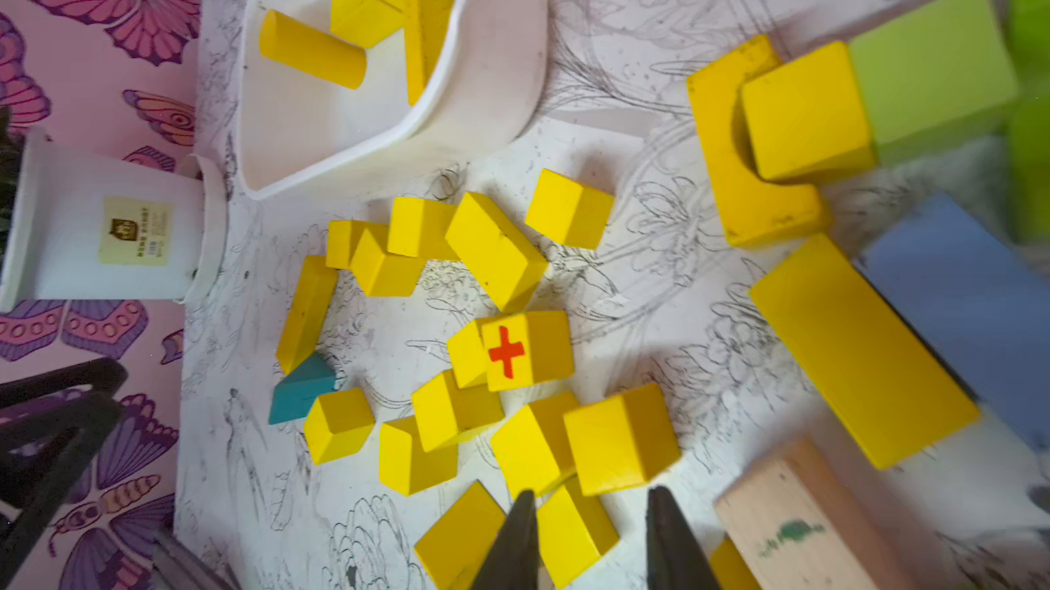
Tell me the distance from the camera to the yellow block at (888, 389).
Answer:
128 millimetres
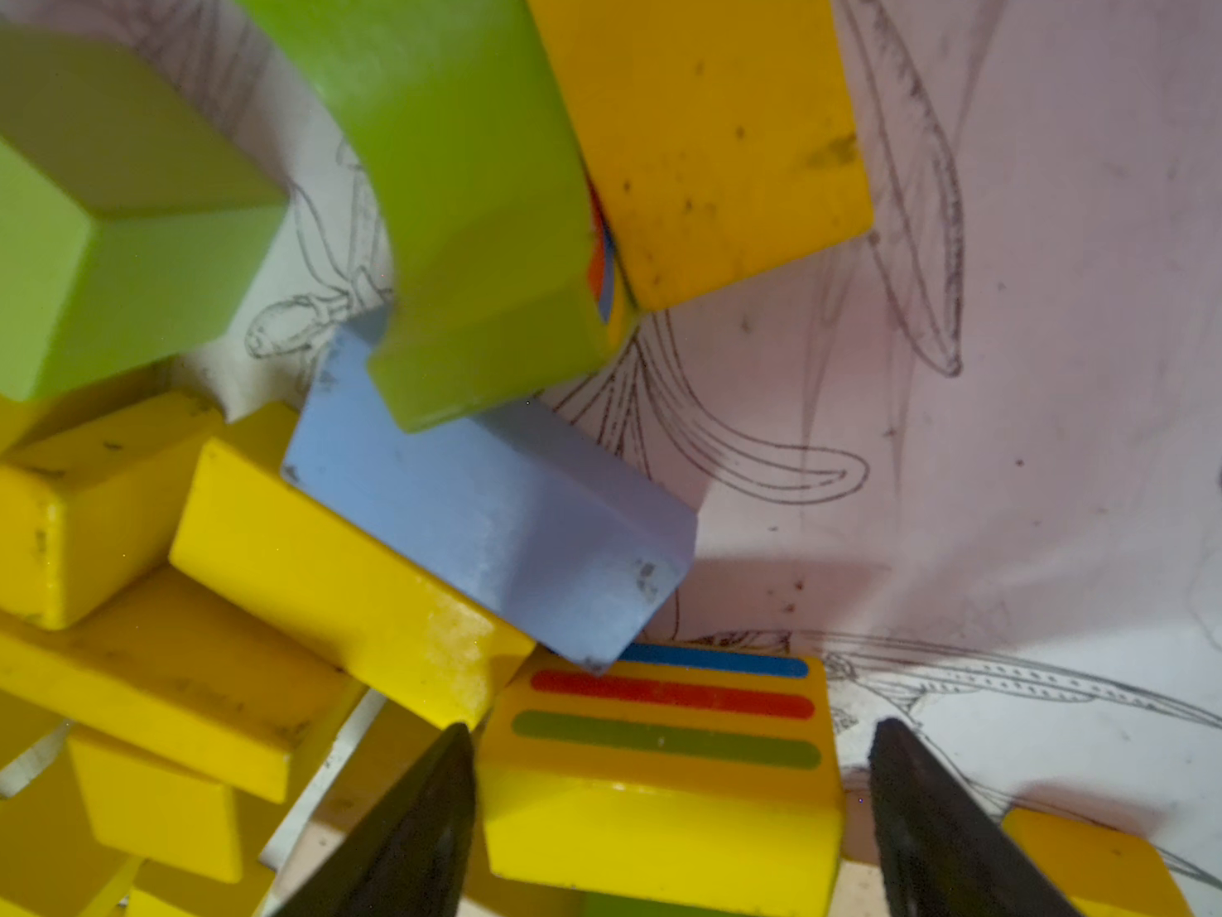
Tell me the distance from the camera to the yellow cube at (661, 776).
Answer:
86 millimetres
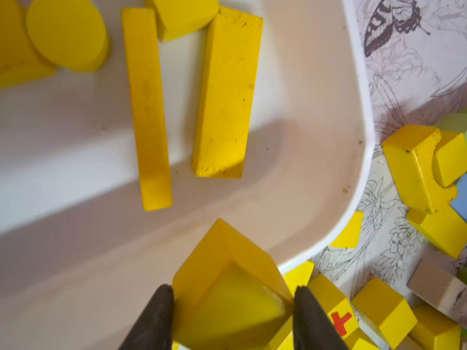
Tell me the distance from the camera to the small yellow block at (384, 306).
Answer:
210 millimetres
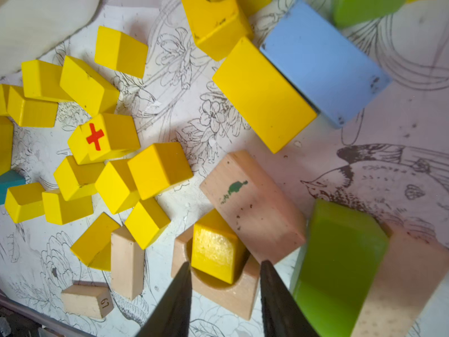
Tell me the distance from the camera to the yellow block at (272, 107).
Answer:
108 millimetres
